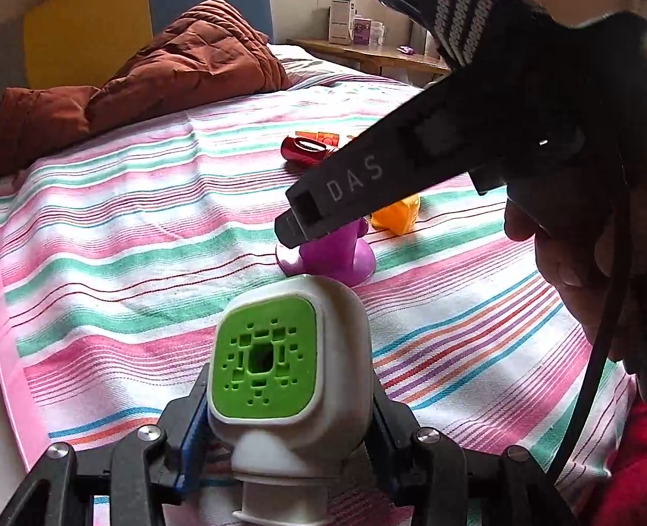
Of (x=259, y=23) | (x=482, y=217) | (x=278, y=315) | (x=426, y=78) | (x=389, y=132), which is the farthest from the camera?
(x=426, y=78)

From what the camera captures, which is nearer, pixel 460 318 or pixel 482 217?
pixel 460 318

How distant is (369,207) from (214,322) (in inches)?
3.65

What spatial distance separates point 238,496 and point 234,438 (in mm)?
27

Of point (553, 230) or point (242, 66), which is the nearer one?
point (553, 230)

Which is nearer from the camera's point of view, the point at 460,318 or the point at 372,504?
the point at 372,504

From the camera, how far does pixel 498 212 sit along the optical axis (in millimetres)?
250

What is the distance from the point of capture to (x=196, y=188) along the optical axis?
0.222 meters

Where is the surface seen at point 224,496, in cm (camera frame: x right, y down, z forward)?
(-3.0, 7.5, 7.9)

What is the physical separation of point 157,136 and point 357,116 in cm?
24.2

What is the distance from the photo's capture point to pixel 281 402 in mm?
76

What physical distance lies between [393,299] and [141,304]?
128 millimetres

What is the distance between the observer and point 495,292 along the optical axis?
0.174 m

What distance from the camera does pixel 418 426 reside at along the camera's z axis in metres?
0.080

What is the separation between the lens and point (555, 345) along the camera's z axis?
147mm

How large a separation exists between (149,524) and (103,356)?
0.090 meters

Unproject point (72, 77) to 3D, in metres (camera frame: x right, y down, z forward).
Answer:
(-0.645, -0.528, 0.547)

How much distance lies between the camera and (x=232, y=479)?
0.084m

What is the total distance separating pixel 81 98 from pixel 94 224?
25.6 cm

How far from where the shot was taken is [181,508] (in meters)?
0.073

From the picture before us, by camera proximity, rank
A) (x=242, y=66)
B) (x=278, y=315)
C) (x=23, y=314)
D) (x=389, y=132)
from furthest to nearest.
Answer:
(x=242, y=66) > (x=23, y=314) > (x=278, y=315) > (x=389, y=132)

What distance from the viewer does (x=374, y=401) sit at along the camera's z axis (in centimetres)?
9.2

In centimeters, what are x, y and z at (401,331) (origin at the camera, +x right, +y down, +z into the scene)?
(3.7, 3.2, 14.6)
